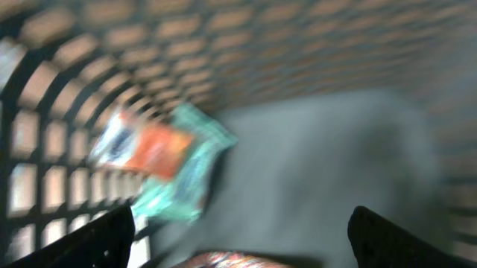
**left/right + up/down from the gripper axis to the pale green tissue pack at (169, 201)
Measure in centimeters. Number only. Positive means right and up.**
-7.2, -9.9

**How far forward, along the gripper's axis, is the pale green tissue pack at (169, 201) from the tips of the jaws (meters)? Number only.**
0.122

